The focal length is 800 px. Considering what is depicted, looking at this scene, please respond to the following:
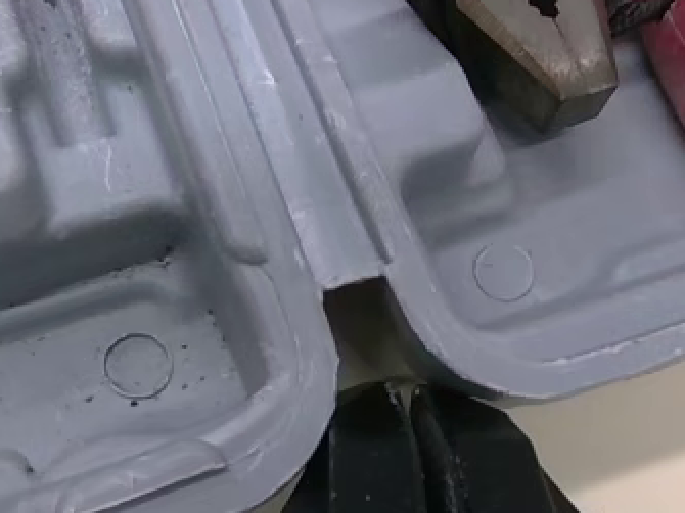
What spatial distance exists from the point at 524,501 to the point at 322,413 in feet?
0.066

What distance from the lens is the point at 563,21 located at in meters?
0.097

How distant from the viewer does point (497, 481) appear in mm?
73

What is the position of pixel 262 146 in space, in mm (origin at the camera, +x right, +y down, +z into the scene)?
(-8, -11, 86)

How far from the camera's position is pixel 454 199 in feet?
0.320

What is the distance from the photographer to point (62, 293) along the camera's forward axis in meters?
0.095

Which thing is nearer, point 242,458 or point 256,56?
point 242,458

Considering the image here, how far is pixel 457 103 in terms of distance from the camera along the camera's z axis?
9.3 cm

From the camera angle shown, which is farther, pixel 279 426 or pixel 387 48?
pixel 387 48

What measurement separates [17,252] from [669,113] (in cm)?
8.8

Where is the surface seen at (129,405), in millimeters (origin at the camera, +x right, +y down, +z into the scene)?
(-25, 17, 91)

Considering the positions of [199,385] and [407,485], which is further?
[199,385]

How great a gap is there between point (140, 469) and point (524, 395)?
37mm

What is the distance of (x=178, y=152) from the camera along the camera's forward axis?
0.088m

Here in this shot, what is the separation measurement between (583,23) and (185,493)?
2.76 inches

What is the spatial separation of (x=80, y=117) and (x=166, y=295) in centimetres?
2.3

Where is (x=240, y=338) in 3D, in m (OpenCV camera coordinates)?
(-0.011, 0.009, 0.085)

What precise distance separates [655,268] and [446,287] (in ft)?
0.091

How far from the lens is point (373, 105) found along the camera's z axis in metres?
0.092

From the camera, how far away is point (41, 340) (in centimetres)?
9.3

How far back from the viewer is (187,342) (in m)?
0.095
